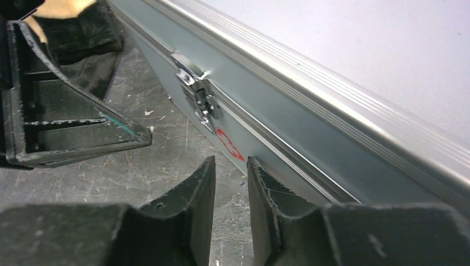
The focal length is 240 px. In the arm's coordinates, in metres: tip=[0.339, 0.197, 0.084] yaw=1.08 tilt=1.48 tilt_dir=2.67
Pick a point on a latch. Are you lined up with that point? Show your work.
Latch: pixel (194, 82)
Going straight down, the gripper lands at: (246, 199)
Gap right in the image ≈ -0.009 m
Gap up in the image ≈ 0.018 m
Image right, in the arm's axes = (cos(yaw), sin(yaw)) = (cos(1.08), sin(1.08)) = (0.471, 0.882)
Image up, in the arm's axes = (-sin(yaw), cos(yaw)) = (-0.882, 0.471)
Move = gap right × image right + gap up × image up = -0.009 × (0.471, 0.882) + 0.018 × (-0.882, 0.471) = (-0.020, 0.001) m
Goal = tip + move = (0.339, 0.197) + (-0.020, 0.001) = (0.319, 0.198) m
Distance to move = √((-0.020)² + 0.001²) = 0.02002 m
Lined up (within 0.02 m)? 0.02002 ≥ 0.02, so no
